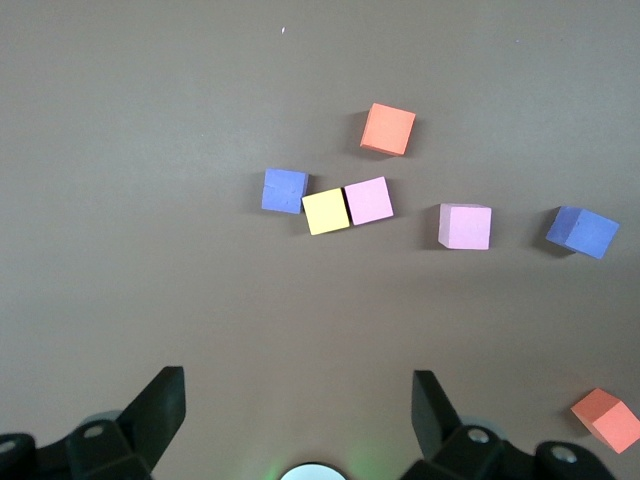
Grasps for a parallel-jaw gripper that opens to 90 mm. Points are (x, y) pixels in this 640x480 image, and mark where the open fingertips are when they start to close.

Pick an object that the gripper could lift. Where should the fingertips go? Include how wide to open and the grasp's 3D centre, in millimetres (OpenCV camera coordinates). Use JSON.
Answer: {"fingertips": [[316, 188], [336, 231]], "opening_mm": 75, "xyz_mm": [5, -53, 609]}

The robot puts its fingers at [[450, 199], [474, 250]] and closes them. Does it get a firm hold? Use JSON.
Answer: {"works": true}

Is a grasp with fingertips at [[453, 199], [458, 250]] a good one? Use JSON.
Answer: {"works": true}

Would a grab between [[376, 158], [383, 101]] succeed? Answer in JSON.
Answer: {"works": true}

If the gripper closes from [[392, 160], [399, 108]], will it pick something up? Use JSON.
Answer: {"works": true}

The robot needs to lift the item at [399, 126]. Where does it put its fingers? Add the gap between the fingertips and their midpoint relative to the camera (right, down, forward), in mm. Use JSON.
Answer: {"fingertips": [[359, 124], [412, 139]], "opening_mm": 83, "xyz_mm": [95, -171, 587]}

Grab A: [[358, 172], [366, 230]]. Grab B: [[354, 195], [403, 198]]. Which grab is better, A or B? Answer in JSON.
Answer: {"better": "A", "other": "finger_hits_object"}

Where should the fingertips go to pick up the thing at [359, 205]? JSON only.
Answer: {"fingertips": [[355, 176], [373, 224]]}

